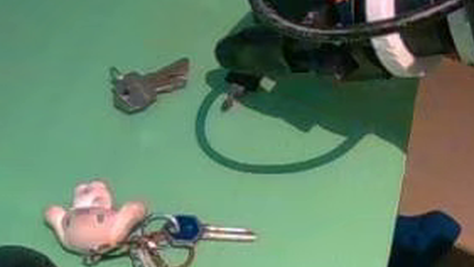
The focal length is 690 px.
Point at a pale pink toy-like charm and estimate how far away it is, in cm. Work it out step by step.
Position in the image: (90, 227)
Opposite edges: (64, 245), (112, 198)
Span in the image = sqrt((112 - 64)^2 + (245 - 198)^2) = 67 px
Real span: about 3.4 cm
Depth = focal length * real span / span in the image = 690 * 3.4 / 67 = 35.0 cm
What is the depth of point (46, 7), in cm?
43.6
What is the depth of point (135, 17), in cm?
43.0
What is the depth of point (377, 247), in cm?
35.2
